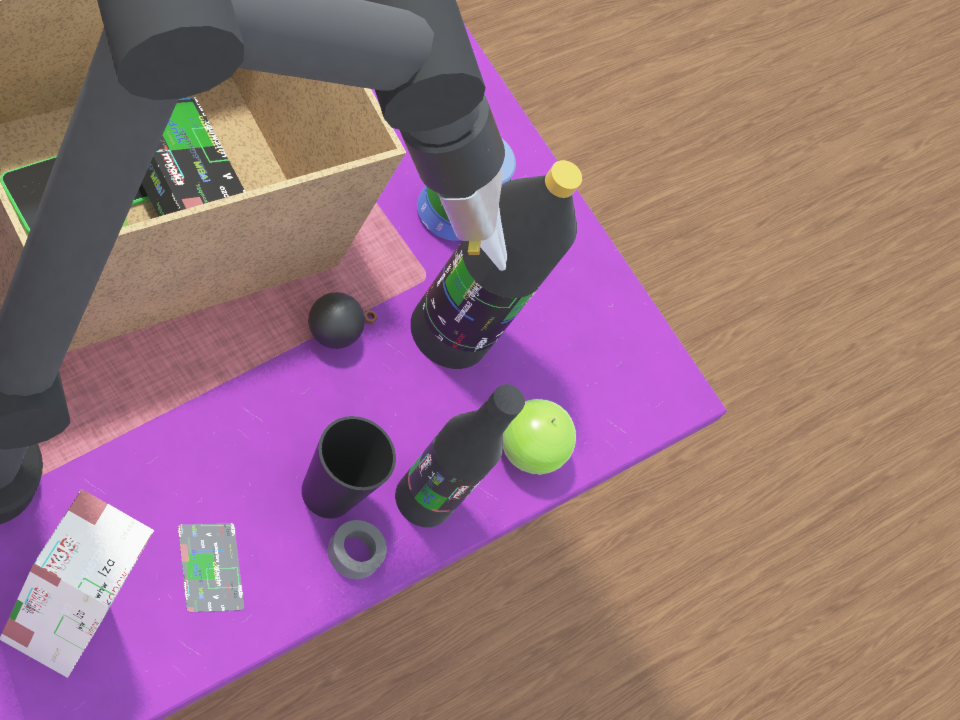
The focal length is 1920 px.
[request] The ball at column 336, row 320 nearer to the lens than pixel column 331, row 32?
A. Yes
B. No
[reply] B.
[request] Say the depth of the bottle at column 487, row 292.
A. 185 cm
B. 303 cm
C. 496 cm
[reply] A.
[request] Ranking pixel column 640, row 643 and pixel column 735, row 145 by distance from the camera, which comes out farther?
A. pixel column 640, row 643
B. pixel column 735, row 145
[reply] B.
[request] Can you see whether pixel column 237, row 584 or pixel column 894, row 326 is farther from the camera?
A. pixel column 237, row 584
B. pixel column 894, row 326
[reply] B.
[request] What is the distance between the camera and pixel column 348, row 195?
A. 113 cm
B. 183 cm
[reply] B.
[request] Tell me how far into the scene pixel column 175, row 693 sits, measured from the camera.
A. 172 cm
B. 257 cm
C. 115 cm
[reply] A.
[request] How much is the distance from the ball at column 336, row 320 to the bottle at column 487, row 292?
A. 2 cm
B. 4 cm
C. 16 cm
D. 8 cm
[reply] C.
